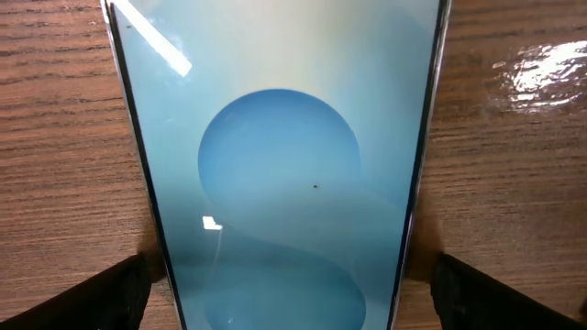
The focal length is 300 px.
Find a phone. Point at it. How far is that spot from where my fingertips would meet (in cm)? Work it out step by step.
Where the fingertips would meet: at (291, 271), depth ≈ 9.5 cm
Phone: at (280, 87), depth ≈ 7.4 cm
Ahead = object depth − fingertip depth = 7.4 − 9.5 = -2.1 cm
Right of the fingertips ≈ -0.2 cm
Down from the fingertips ≈ -5.3 cm
Distance = √(ahead² + right² + down²) = √((-2.1)² + (-0.2)² + (-5.3)²) = 5.7 cm
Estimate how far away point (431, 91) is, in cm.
7.6
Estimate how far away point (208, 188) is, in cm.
8.4
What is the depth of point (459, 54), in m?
0.073
